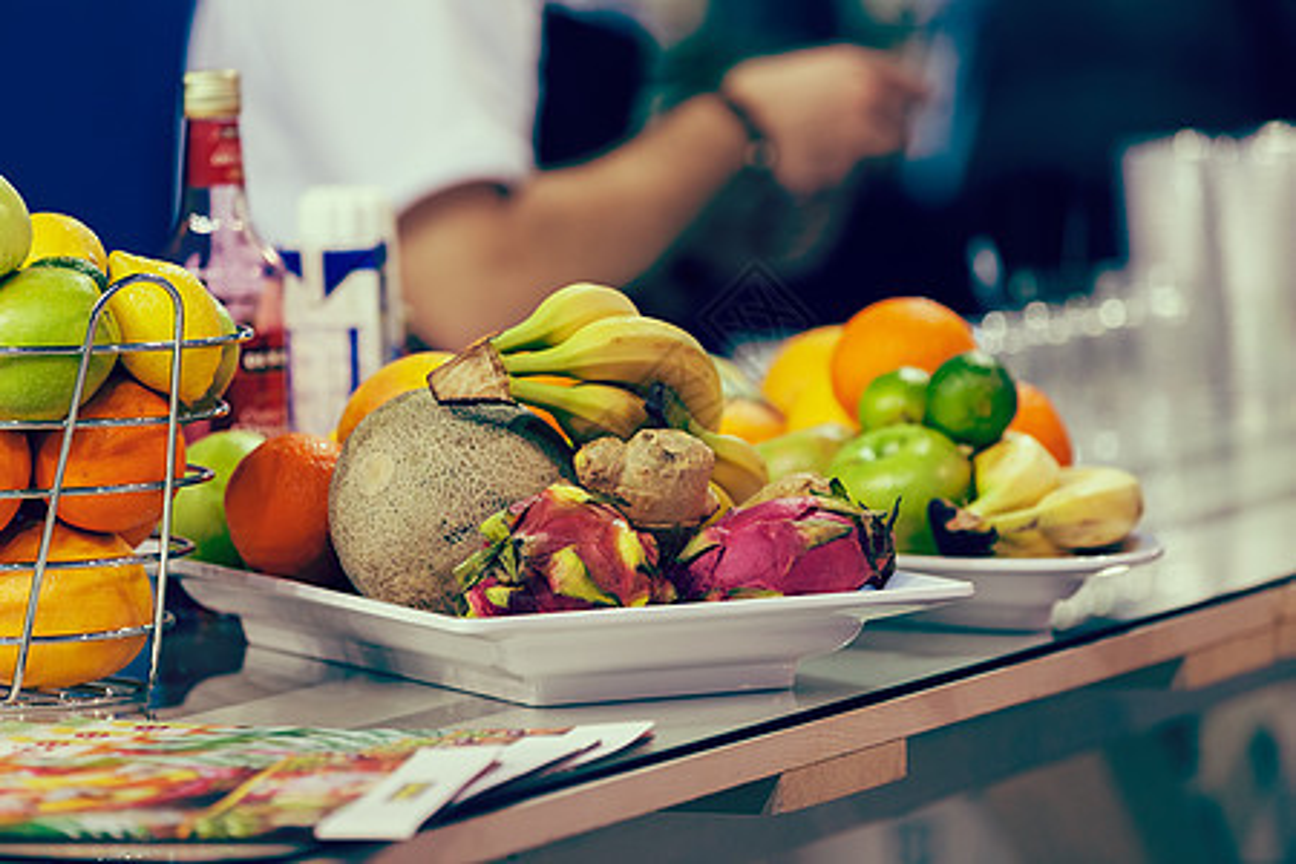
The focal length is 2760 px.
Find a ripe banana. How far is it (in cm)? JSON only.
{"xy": [632, 361], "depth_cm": 147.6}
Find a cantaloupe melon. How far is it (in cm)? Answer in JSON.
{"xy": [433, 491], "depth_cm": 144.0}
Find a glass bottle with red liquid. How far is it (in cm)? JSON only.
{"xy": [231, 254], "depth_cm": 183.2}
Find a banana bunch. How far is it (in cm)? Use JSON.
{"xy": [620, 375], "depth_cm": 148.2}
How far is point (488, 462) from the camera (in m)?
1.45
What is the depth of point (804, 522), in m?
1.41
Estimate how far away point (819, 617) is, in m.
1.41
